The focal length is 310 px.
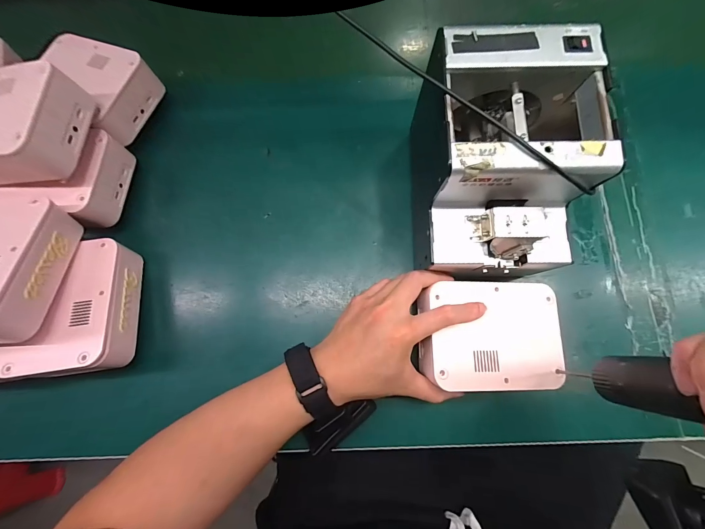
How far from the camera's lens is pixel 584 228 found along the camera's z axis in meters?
0.36

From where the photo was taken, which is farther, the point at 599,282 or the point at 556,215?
the point at 599,282

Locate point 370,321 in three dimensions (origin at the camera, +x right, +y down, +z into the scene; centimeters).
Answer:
(1.6, 5.1, 28.2)

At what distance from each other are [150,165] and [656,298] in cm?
60.0

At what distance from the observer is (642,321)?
0.34 metres

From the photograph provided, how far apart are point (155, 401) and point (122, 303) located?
0.355 feet

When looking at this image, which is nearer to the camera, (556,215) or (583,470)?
(556,215)

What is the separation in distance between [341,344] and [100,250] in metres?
0.26

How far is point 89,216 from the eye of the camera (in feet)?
1.06

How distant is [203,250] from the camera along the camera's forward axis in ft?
1.21

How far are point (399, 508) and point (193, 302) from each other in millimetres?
346

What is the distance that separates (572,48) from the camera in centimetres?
23.7

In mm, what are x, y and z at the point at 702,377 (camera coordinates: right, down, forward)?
(169, 55, 152)

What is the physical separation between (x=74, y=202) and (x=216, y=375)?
0.22 m

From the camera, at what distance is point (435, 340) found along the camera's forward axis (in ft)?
0.93

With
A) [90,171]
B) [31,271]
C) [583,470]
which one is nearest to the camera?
[31,271]

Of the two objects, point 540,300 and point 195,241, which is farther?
point 195,241

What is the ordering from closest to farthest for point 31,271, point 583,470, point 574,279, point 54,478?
point 31,271, point 574,279, point 583,470, point 54,478

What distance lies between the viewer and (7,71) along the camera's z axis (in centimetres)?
28.5

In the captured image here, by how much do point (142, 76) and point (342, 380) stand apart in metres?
0.40

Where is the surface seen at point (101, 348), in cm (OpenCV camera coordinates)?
(-22.6, 7.6, 28.1)

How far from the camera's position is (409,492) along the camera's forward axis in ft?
1.27

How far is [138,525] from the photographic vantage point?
0.793ft
